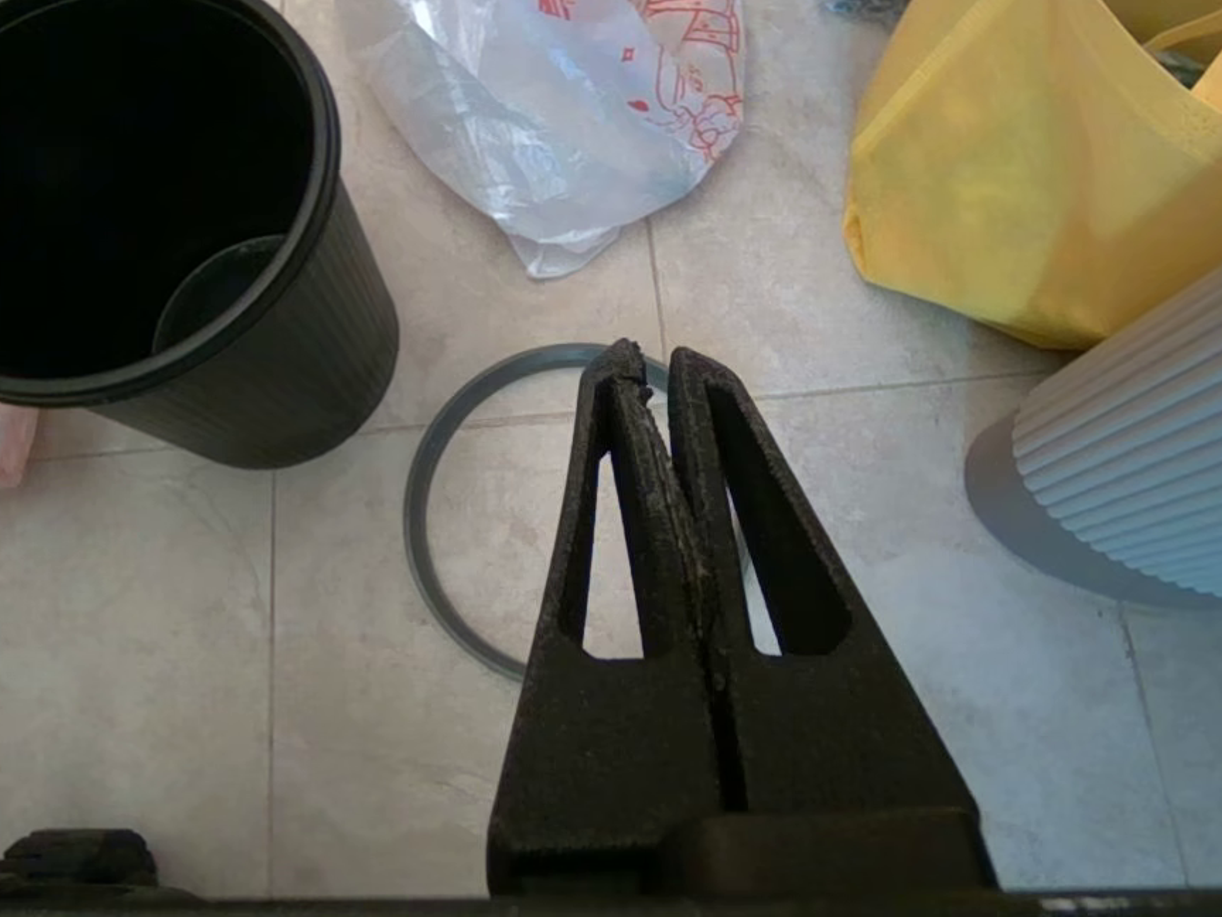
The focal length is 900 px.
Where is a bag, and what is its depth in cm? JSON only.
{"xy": [542, 27], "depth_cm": 58.8}
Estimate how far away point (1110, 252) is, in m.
0.489
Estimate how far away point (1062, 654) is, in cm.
62.7
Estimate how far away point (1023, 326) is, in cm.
60.3
